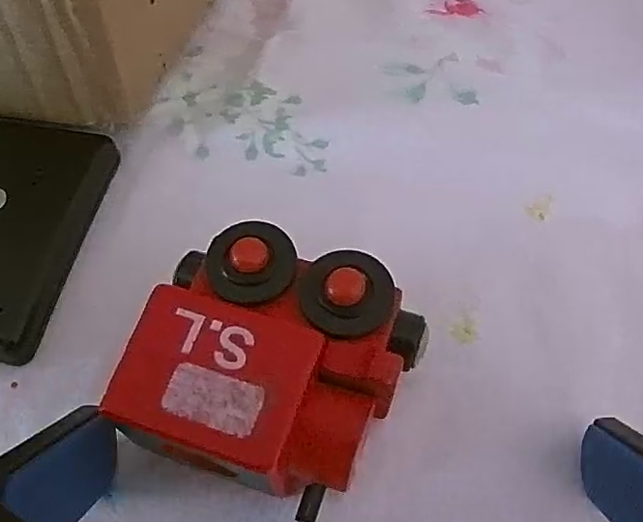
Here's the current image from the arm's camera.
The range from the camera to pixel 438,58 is 8.3 inches.
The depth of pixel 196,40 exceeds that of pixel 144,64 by 1.2 inches.
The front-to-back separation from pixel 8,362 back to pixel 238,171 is 1.2 inches.
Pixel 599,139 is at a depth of 7.6 inches.
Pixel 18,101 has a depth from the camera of 7.2 inches.
